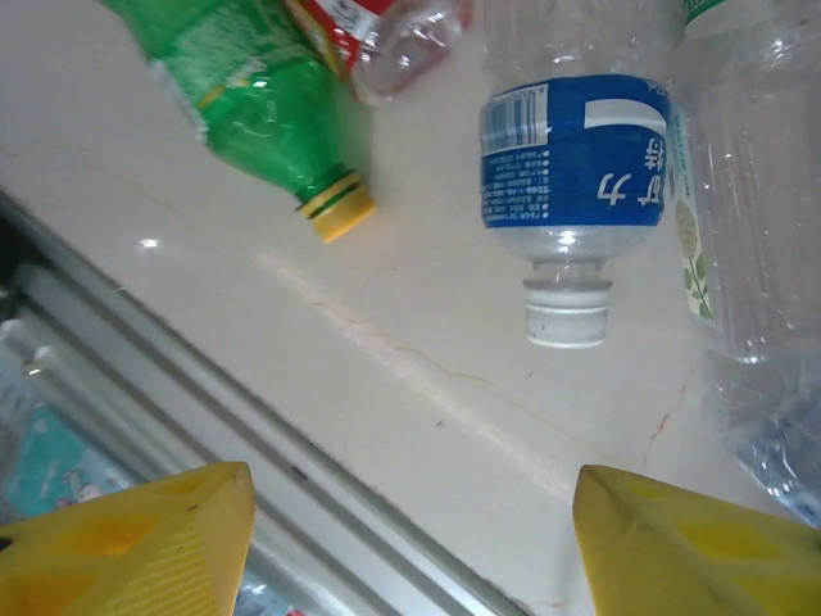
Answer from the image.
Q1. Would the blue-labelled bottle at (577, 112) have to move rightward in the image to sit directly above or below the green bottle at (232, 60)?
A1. no

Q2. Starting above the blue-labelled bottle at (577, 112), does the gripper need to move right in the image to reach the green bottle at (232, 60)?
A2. no

